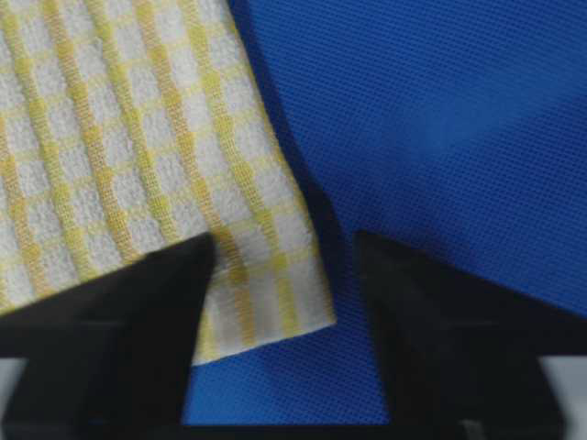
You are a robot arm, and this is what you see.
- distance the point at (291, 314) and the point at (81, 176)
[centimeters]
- Straight line: 6.7 cm.
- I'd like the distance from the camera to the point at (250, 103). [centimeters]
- It's 15.8 cm away.
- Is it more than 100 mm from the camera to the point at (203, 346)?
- yes
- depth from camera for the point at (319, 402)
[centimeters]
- It's 16.6 cm away.
